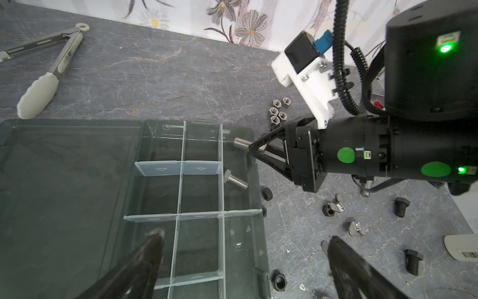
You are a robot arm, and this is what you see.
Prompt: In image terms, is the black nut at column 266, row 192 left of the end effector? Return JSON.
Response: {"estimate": false}

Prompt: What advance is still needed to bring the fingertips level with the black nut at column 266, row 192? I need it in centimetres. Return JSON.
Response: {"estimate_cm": 18.4}

